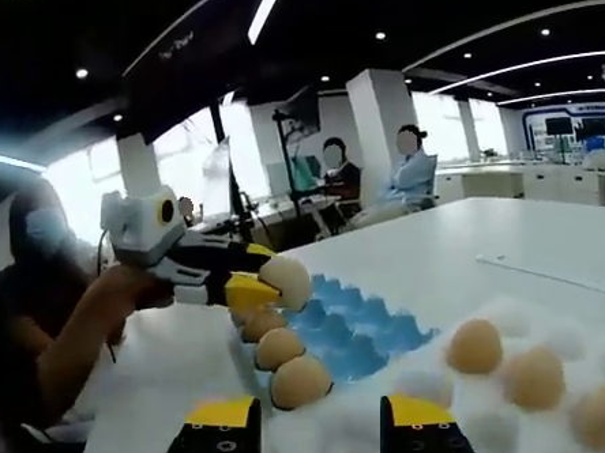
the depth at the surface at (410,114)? 167 in or so.
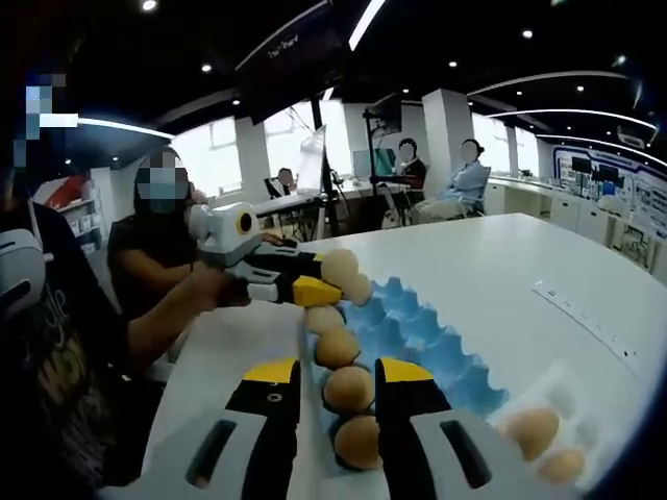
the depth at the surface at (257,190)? 164 in or so.
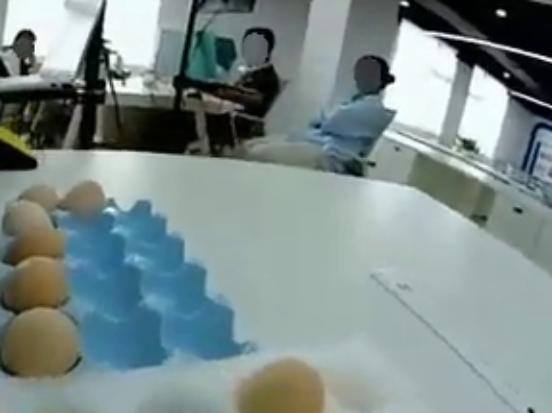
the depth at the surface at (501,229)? 96 in or so.
